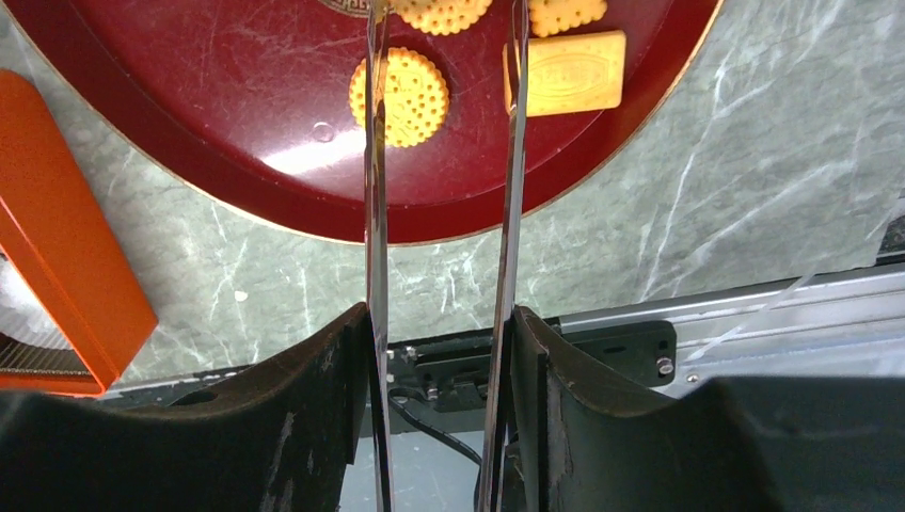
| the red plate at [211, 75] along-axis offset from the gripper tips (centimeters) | 13.5 |
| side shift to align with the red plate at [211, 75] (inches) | left 4.7 |
